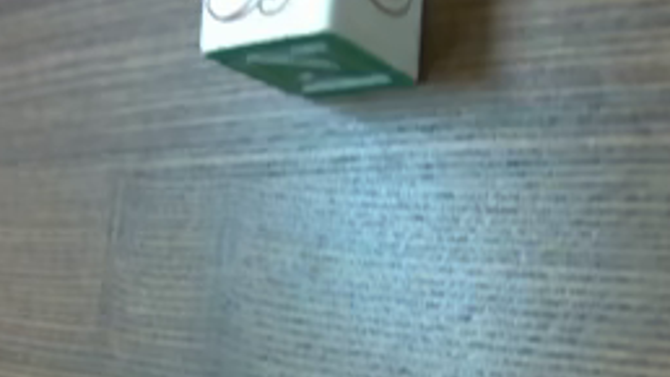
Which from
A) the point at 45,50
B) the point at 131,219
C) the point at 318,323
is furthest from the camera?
the point at 45,50

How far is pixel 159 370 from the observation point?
19.4 cm

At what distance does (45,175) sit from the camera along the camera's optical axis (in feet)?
0.754

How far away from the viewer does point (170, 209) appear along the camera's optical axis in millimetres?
200

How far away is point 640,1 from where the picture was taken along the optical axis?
0.143 metres

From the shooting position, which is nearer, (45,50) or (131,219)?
(131,219)

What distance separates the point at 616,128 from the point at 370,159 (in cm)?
5.0

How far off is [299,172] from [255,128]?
0.055 ft

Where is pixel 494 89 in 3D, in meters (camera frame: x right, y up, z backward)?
(0.030, 0.018, -0.156)

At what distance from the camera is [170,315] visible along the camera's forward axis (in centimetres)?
19.5

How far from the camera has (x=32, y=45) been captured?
0.796 ft

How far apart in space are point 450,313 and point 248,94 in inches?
2.78

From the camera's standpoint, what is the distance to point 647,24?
141mm

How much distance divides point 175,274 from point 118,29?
0.218 ft

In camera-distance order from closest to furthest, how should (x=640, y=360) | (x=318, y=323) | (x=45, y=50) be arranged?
(x=640, y=360) < (x=318, y=323) < (x=45, y=50)

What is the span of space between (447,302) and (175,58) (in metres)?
0.095

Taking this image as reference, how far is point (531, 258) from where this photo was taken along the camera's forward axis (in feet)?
0.477

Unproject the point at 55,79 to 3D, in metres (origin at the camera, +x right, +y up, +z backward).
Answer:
(-0.072, 0.028, -0.234)

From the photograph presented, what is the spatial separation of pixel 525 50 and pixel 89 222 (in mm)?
118

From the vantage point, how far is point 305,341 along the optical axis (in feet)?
0.561

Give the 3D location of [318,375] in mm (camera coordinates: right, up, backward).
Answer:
(-3, -38, -168)
